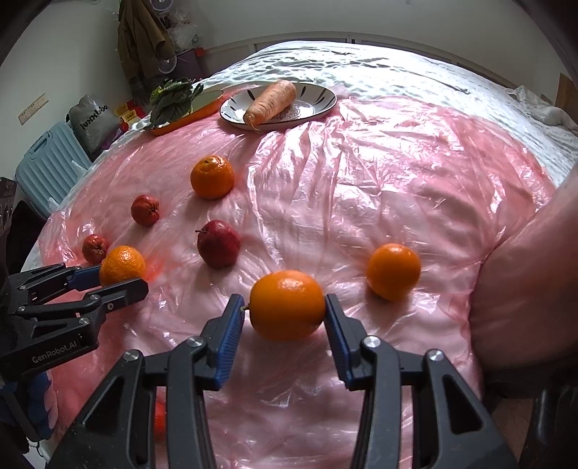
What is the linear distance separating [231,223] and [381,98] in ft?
1.097

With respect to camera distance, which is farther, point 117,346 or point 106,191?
point 106,191

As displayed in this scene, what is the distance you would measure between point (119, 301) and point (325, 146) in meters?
0.236

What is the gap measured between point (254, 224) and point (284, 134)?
0.466 ft

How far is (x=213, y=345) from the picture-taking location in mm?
77

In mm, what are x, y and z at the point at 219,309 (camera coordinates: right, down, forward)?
(-42, 45, 138)

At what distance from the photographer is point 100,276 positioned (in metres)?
0.133

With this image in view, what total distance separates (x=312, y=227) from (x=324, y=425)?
13.5 cm

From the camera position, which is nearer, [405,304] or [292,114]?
[405,304]

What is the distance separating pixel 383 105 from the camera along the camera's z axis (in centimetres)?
27.5

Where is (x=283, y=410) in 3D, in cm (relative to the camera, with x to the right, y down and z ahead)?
(0.0, 9.4, 9.7)

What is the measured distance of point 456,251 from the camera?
143 millimetres

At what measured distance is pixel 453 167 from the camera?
18.1 centimetres

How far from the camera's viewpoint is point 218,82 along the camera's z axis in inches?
18.38

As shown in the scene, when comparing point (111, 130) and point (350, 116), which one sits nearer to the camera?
point (350, 116)

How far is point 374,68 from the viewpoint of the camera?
44.7 cm

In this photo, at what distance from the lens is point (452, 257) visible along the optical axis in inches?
5.56

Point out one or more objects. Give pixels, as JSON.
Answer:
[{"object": "pink pillow", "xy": [523, 289]}, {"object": "suitcase", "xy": [47, 166]}]
